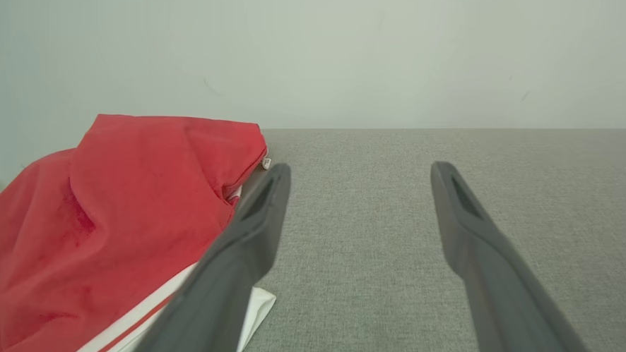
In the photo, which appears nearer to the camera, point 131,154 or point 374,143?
point 131,154

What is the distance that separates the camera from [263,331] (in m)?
0.227

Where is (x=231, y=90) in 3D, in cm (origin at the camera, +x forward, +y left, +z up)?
(66.4, 15.3, 16.3)

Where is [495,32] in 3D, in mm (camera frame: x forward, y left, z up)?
(537, -312, 247)

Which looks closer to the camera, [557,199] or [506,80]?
[557,199]

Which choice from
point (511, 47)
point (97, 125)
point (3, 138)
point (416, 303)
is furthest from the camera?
point (3, 138)

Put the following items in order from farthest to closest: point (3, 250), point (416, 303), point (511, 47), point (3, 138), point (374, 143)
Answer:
1. point (3, 138)
2. point (511, 47)
3. point (374, 143)
4. point (3, 250)
5. point (416, 303)

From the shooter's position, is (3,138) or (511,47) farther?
(3,138)

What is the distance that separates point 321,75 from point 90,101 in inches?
18.57

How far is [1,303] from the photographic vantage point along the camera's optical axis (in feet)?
0.742

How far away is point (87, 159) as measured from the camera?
0.921 ft

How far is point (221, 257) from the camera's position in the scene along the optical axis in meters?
0.078

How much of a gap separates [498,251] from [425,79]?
22.91 inches

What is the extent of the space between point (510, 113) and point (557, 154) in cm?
26.8

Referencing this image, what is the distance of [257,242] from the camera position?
8.4 centimetres

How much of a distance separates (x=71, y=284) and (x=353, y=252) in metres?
0.189

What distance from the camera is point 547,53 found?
0.537 meters

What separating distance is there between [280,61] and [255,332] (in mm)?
503

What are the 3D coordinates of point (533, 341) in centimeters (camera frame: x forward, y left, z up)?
(5.6, -3.9, -3.0)

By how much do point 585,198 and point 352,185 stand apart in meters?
0.222

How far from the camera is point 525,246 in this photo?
0.808ft

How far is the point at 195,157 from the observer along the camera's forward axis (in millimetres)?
309

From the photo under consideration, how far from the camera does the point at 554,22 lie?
0.512 m
